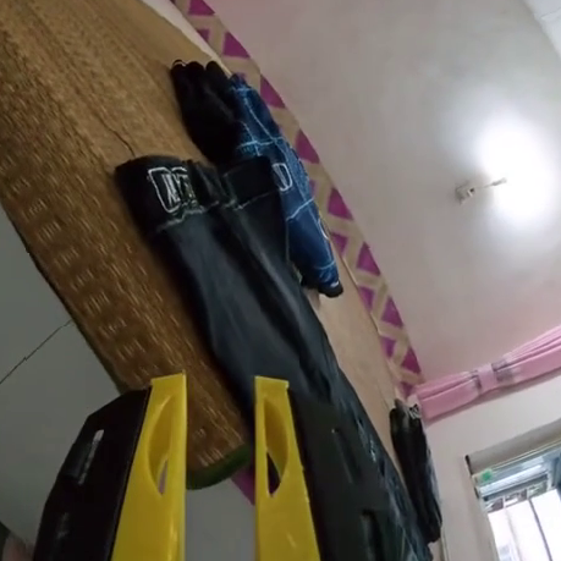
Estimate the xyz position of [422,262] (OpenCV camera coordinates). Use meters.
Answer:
(0.987, -0.161, 2.363)

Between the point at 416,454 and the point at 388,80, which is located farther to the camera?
the point at 388,80

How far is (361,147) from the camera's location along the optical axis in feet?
7.15

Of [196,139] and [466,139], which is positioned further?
[466,139]

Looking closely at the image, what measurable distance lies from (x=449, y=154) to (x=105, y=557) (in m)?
2.48

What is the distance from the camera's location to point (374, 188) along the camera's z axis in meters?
2.26

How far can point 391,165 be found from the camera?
218.5cm

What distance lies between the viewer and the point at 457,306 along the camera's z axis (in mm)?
2405

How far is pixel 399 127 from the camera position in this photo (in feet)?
6.83

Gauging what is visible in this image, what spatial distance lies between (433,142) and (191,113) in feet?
6.59

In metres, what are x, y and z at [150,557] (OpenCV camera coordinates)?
(-0.024, 0.053, 0.049)

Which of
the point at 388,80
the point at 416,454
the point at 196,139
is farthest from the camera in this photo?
the point at 388,80

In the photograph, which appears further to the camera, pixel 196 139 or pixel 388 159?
pixel 388 159

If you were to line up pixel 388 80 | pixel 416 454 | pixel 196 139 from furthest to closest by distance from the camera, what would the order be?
1. pixel 388 80
2. pixel 416 454
3. pixel 196 139

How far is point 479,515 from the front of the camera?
1.45 m

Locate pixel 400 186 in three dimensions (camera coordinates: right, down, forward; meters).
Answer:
(0.781, -0.635, 2.223)

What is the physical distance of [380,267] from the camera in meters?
2.43

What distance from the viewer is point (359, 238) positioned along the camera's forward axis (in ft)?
7.82

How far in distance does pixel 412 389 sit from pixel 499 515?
1.20 meters

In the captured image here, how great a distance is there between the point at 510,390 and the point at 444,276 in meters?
0.95

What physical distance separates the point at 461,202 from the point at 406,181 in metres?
0.39

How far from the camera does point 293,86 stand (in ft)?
6.89

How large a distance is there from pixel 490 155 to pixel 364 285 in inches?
49.14
